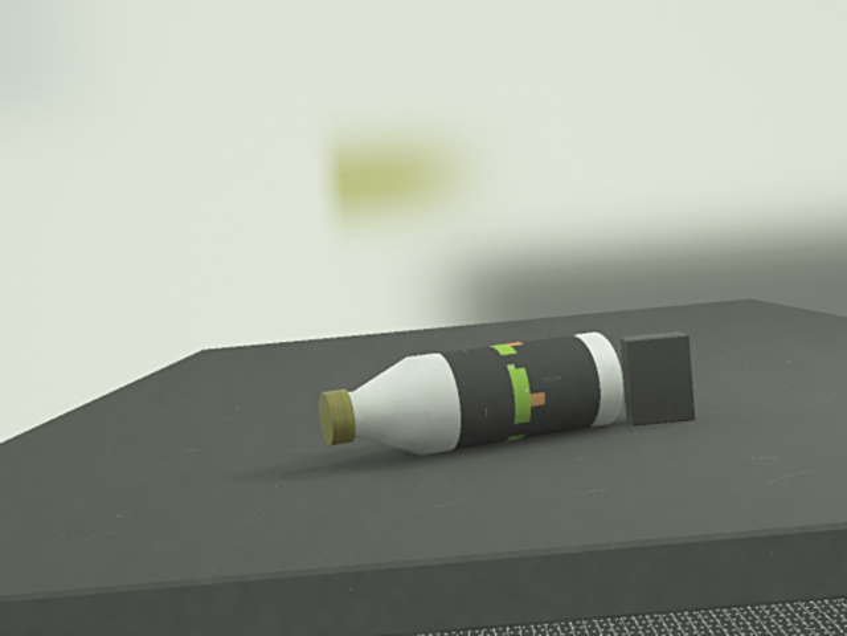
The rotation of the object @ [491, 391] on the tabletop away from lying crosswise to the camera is 19°.
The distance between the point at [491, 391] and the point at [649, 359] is 105 millimeters.
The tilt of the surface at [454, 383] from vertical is 29°.
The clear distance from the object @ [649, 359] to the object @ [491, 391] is 9 millimeters.
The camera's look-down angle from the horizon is 4°.
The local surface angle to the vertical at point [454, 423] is 18°.
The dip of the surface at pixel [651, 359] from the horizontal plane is 90°.
